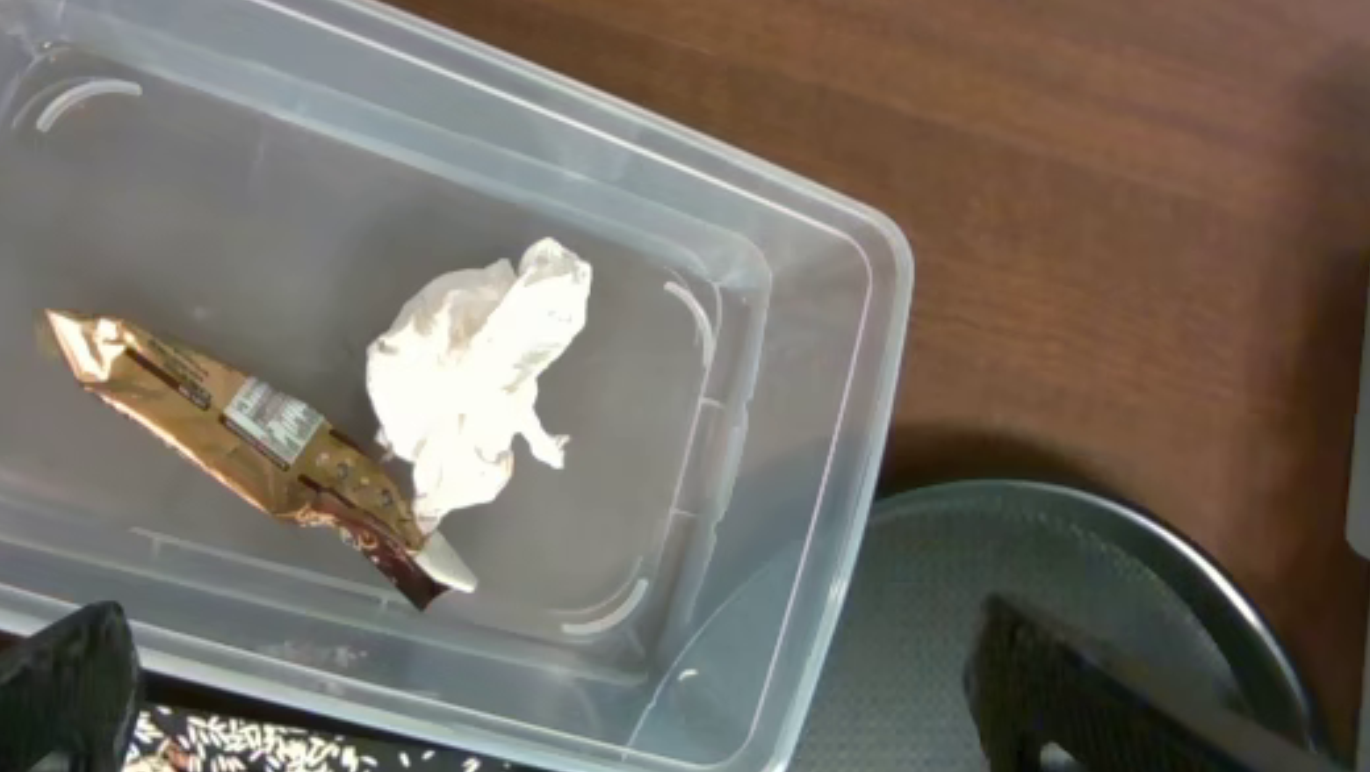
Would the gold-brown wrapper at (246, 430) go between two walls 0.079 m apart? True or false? true
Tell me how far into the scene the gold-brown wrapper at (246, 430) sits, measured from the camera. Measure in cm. 29.6
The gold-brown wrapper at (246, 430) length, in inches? 5.6
